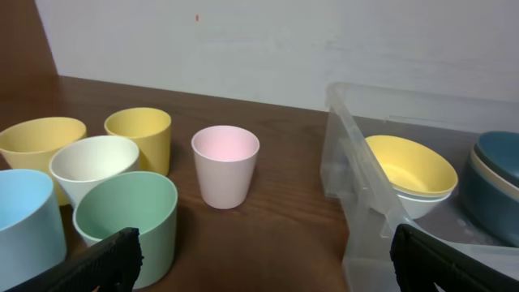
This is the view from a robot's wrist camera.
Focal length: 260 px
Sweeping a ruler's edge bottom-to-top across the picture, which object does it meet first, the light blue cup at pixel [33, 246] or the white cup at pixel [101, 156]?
The light blue cup
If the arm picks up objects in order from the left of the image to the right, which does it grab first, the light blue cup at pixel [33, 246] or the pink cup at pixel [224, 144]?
The light blue cup
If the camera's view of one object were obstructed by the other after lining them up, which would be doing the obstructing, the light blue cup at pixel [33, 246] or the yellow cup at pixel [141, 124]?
The light blue cup
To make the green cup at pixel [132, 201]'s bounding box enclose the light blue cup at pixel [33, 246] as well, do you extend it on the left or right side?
Left
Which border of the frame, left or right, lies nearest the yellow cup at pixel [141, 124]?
Left
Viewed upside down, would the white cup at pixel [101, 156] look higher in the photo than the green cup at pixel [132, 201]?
No
